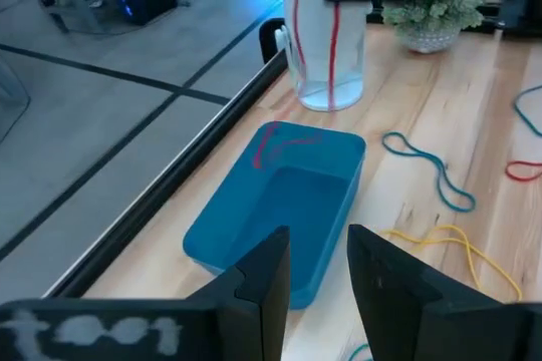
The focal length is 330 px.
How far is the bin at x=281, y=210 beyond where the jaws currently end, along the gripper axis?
approximately 251 mm

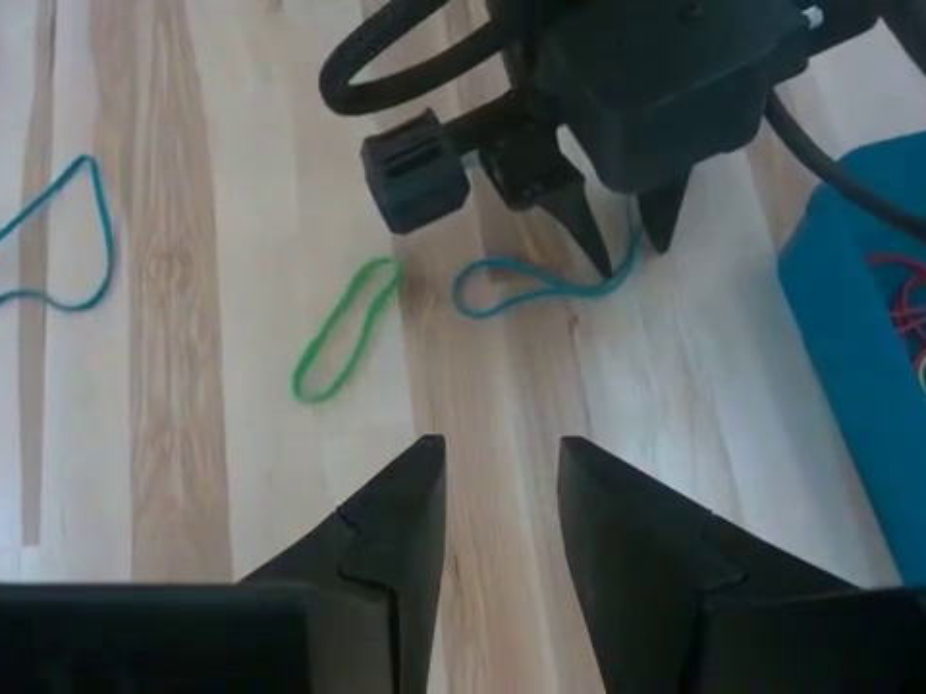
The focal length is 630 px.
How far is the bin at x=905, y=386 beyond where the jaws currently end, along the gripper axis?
approximately 96 mm

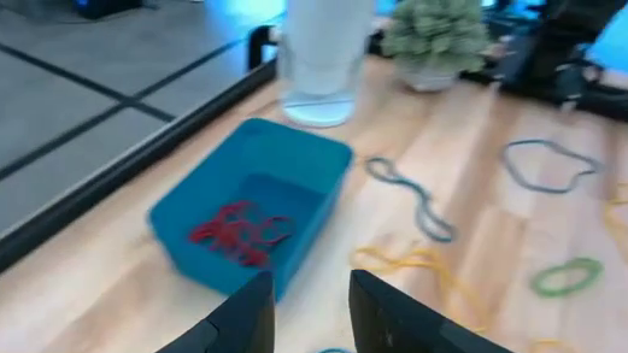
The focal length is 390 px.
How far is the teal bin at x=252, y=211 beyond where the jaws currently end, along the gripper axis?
approximately 300 mm

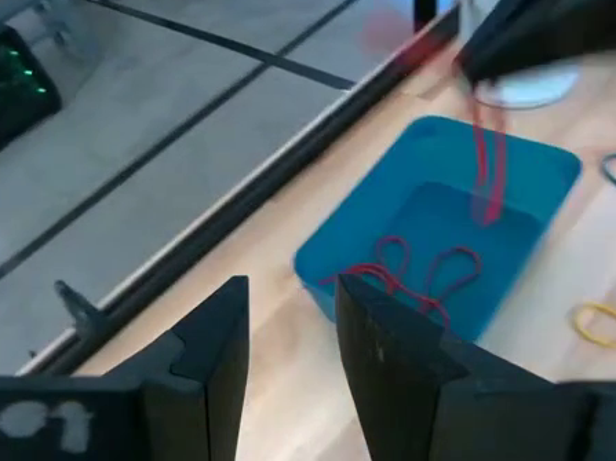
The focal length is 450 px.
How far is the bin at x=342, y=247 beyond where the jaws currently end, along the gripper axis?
approximately 230 mm

